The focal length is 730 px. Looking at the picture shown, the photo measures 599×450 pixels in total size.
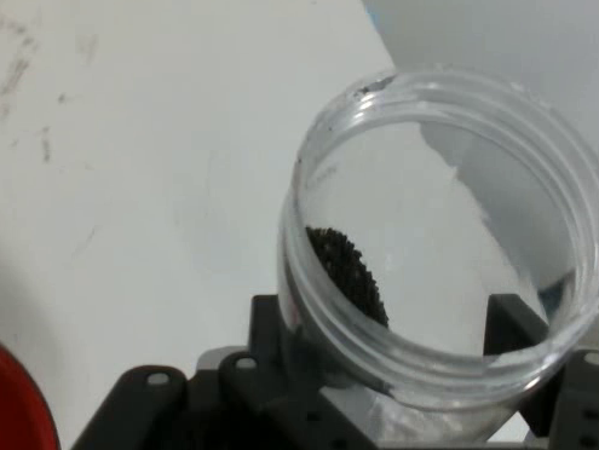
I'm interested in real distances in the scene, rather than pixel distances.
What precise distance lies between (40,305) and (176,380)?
320 millimetres

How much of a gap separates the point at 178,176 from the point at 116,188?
0.058 metres

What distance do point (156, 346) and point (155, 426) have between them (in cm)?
36.1

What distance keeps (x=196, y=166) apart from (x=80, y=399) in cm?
20.7

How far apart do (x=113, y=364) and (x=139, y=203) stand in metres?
0.119

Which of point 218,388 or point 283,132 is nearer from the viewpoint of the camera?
point 218,388

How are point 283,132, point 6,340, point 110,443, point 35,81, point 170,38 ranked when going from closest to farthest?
1. point 110,443
2. point 6,340
3. point 35,81
4. point 170,38
5. point 283,132

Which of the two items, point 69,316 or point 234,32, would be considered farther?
point 234,32

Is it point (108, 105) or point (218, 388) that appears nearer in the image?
point (218, 388)

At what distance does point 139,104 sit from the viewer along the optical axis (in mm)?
543

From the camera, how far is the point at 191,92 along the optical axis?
587 millimetres

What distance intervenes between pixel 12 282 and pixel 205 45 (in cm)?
28.2

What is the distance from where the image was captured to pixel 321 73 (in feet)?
2.385

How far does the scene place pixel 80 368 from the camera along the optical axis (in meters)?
0.433

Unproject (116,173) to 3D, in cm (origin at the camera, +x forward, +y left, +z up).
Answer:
(50.5, 12.7, 3.6)

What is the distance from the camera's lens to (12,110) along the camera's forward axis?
1.522 ft

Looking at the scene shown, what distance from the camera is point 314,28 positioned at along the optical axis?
0.747 m

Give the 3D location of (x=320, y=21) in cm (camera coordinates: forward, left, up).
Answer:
(75.9, -2.1, 20.9)

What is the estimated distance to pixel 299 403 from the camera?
11.9 cm

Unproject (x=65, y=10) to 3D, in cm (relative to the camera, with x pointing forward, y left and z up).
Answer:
(52.4, 16.6, 15.3)

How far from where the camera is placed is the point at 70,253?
457mm

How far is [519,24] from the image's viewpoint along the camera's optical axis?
951 mm

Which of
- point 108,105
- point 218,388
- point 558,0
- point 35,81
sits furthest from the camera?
point 558,0
